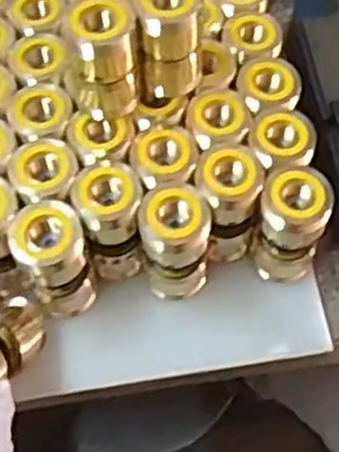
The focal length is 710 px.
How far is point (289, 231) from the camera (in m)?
0.433
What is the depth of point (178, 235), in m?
0.426
